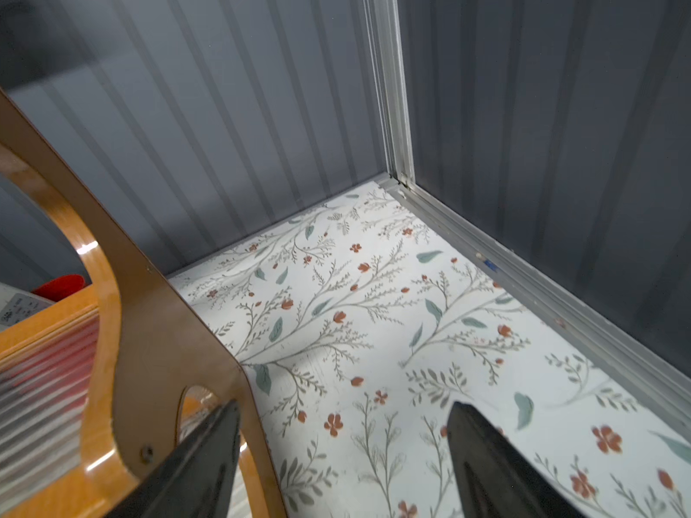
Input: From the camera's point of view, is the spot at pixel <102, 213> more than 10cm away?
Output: Yes
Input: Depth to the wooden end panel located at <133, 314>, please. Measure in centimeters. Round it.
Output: 15cm or so.
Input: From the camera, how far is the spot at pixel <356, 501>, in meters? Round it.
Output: I'd say 0.21m.
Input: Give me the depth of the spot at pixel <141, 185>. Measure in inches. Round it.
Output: Maybe 17in.
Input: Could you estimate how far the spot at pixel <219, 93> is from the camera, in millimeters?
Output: The camera is 402mm from the spot at pixel <219, 93>.
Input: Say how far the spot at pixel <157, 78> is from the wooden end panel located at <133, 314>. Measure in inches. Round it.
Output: Around 14in, point to point.
